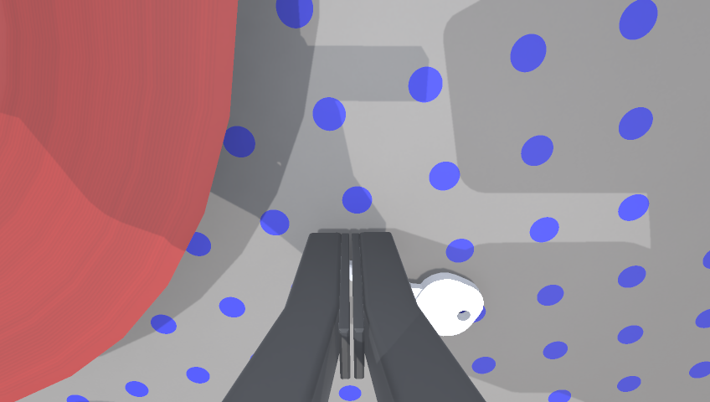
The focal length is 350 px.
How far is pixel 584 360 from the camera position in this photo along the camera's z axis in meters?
0.12

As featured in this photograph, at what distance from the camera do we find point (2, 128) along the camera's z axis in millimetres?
82

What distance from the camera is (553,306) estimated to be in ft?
0.36

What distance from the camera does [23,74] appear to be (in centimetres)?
7.6

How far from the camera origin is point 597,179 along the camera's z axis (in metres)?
0.09

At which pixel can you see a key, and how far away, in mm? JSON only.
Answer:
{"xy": [446, 301], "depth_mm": 104}

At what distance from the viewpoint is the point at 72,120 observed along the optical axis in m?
0.07

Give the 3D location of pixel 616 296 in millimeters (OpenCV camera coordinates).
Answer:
(79, 29, 107)

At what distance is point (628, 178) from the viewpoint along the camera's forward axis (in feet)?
0.30

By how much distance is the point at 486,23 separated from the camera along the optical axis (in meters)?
0.08
